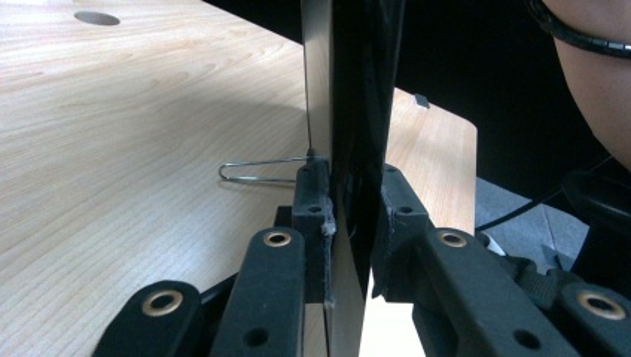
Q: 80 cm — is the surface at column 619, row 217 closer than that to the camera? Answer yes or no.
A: yes
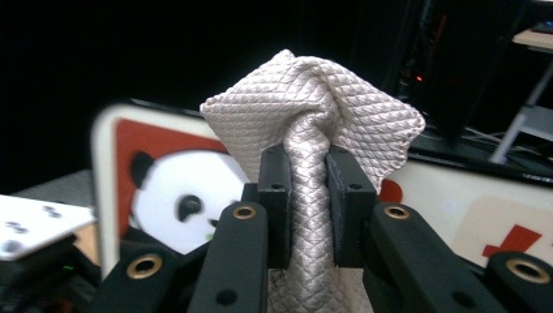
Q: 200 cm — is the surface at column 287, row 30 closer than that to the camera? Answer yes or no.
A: yes
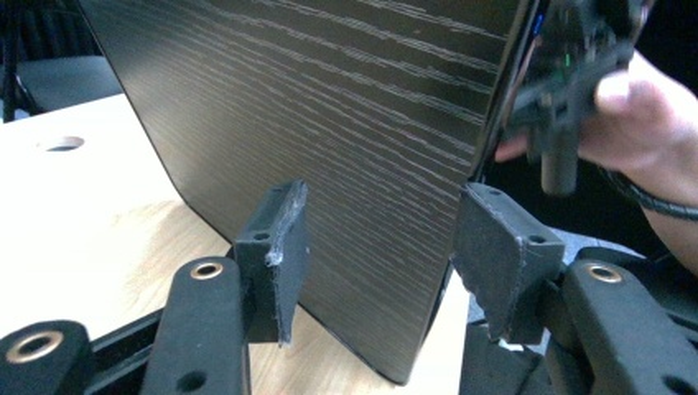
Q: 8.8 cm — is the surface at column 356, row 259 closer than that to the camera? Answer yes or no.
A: no
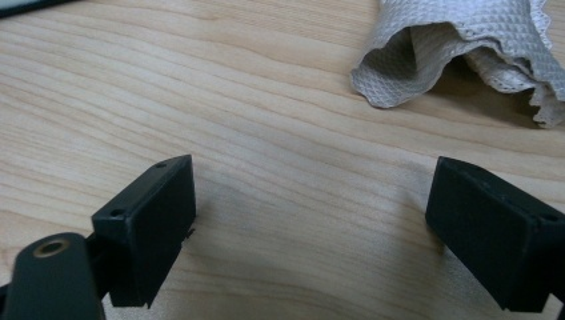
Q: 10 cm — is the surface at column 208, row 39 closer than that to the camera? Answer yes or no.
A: no
